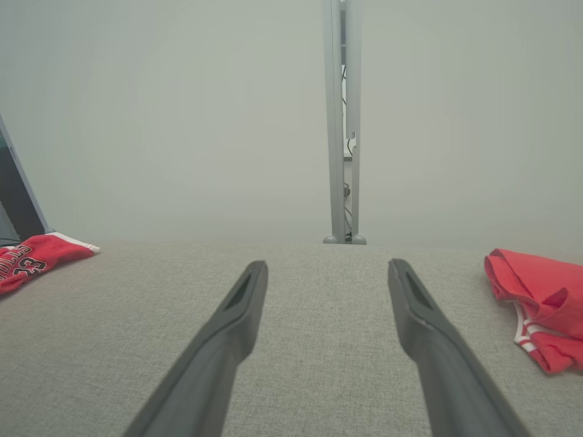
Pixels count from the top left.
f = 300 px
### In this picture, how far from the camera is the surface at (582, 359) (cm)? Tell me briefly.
In camera coordinates, the surface at (582, 359) has a depth of 19.3 centimeters.

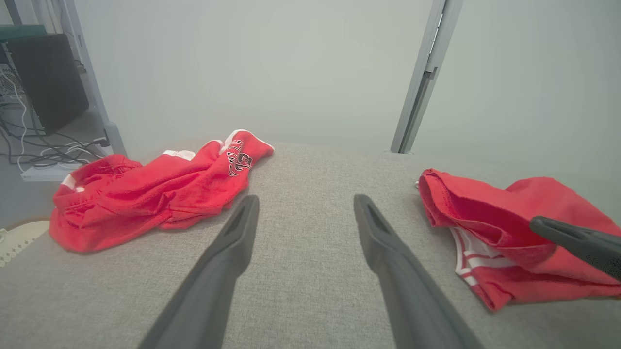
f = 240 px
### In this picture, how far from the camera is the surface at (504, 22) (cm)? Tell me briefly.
In camera coordinates, the surface at (504, 22) has a depth of 58.7 centimeters.

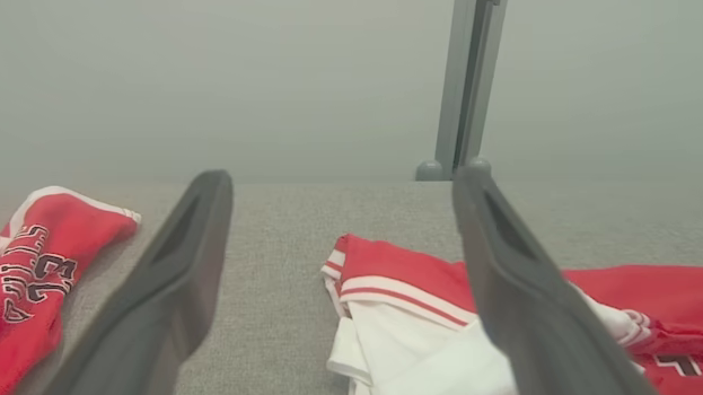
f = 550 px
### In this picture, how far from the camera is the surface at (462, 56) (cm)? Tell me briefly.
In camera coordinates, the surface at (462, 56) has a depth of 75.1 centimeters.

